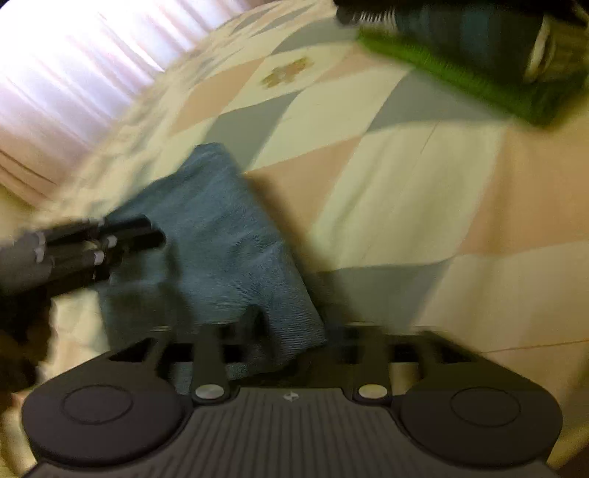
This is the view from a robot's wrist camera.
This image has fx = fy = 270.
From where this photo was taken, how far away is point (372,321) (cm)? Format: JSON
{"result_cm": 17.5}
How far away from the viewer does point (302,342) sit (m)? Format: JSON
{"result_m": 0.135}
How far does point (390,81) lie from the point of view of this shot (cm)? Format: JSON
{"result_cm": 25.9}
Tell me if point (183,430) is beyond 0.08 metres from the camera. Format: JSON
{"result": false}
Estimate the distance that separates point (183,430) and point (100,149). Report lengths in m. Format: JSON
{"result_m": 1.370}
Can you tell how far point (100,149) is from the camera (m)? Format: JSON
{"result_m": 0.974}
